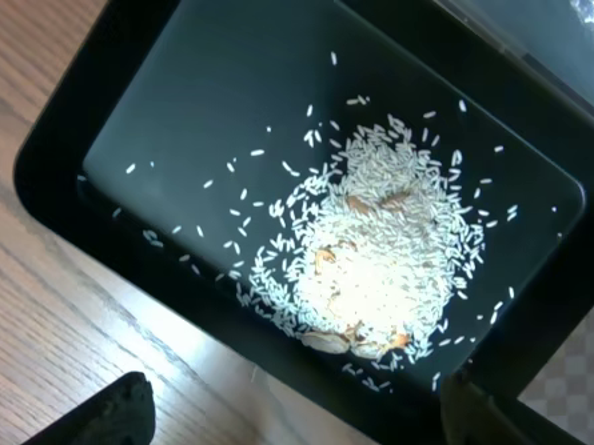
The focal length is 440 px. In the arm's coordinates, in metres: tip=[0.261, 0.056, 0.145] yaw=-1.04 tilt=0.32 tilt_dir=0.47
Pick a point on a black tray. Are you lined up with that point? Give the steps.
Black tray: at (235, 71)
Where the gripper would land: (286, 263)
Offset right in the picture: about -0.028 m
Offset up in the picture: about 0.106 m
Picture right, in the arm's axes = (cos(yaw), sin(yaw)) = (cos(-1.04), sin(-1.04)) = (0.506, -0.862)
Picture up, in the arm's axes = (-sin(yaw), cos(yaw)) = (0.862, 0.506)
Move = offset right * picture right + offset up * picture up = -0.028 * (0.506, -0.862) + 0.106 * (0.862, 0.506) = (0.077, 0.078) m
Target = tip + move = (0.261, 0.056) + (0.077, 0.078) = (0.338, 0.134) m
Length of the move = sqrt(0.077^2 + 0.078^2) = 0.110 m
Lined up (within 0.02 m)? 0.110 >= 0.02, so no
